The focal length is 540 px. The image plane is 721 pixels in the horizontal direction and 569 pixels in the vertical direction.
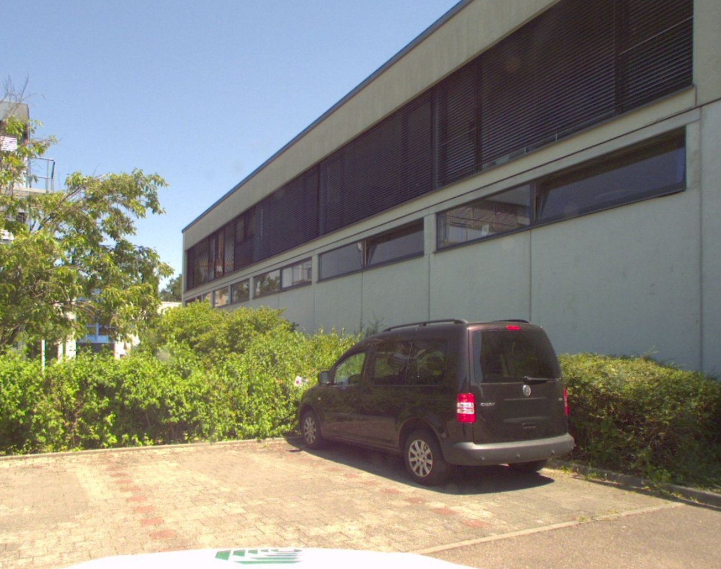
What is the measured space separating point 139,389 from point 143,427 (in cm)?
83

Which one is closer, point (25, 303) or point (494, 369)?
point (494, 369)

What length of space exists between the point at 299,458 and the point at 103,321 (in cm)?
550

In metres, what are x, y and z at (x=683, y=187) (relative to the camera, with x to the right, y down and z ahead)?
(4.62, -1.36, 9.41)

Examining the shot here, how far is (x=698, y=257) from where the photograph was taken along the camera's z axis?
357 inches

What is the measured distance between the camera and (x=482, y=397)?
587cm

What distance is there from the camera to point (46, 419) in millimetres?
7126

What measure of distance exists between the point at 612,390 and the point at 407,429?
8.03 feet

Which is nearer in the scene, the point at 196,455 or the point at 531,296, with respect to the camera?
the point at 196,455

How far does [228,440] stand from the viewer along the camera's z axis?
27.4 feet

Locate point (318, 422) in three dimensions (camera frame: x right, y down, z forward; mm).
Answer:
(-709, 2149, 8290)

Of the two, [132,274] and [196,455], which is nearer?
[196,455]

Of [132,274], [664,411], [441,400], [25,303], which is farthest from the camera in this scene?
[132,274]

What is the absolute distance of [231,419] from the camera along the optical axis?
878 centimetres

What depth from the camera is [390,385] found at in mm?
6846

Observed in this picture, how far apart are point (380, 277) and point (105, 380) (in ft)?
30.0

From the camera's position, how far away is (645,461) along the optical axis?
6.52 m

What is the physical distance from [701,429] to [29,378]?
852 cm

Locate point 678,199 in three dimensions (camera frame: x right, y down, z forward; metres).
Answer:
(4.56, -1.19, 9.39)

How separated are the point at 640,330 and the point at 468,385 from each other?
16.0 ft

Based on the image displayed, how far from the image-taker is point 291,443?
8628 mm

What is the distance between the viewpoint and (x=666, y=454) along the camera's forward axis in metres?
6.55

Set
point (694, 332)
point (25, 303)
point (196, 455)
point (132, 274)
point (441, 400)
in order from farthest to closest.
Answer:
point (132, 274)
point (25, 303)
point (694, 332)
point (196, 455)
point (441, 400)
